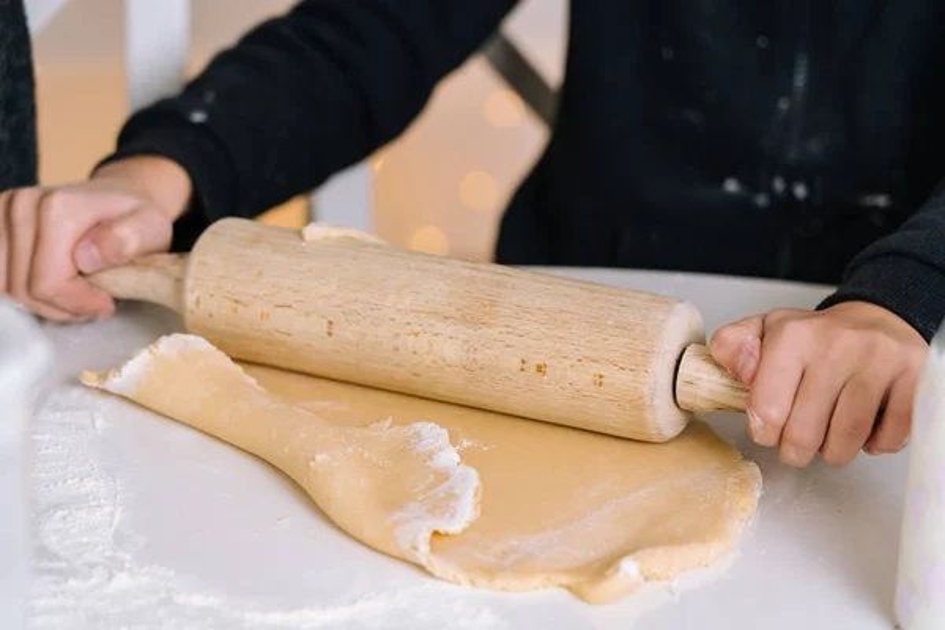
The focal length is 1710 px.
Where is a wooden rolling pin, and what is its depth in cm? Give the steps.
Position in the image: (440, 328)
Endpoints: (90, 276), (742, 389)
Span in pixels = √((742 − 90)² + (389 − 276)²) = 662 px
Real span ≈ 29.0 cm
Distance = focal length × real span ÷ span in pixels = 1710 × 29.0 ÷ 662 = 74.9 cm
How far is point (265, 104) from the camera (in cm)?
99.4
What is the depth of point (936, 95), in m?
1.030
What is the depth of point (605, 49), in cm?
110.7
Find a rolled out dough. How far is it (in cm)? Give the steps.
Position in the image: (476, 496)
Endpoints: (84, 378), (736, 544)
Span in pixels = √((736 − 84)² + (544 − 378)²) = 673 px
Real span ≈ 27.0 cm
Distance = focal length × real span ÷ span in pixels = 1710 × 27.0 ÷ 673 = 68.6 cm
